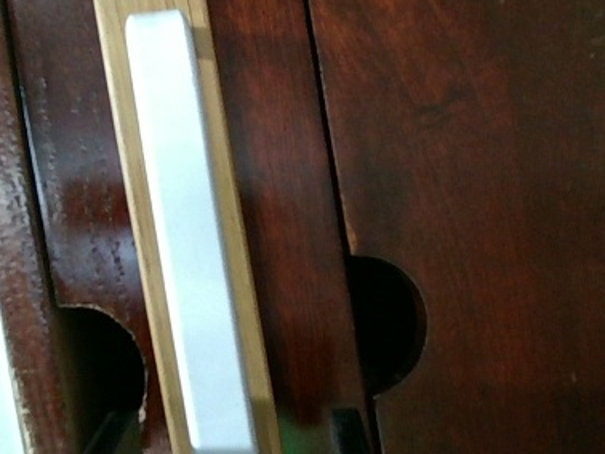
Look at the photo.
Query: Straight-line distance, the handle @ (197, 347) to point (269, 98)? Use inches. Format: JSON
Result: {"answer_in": 2.8}
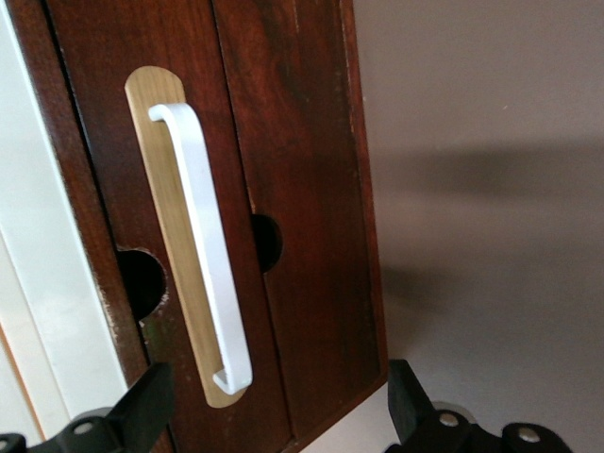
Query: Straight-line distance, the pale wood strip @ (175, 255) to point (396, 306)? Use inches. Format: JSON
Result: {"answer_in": 7.7}
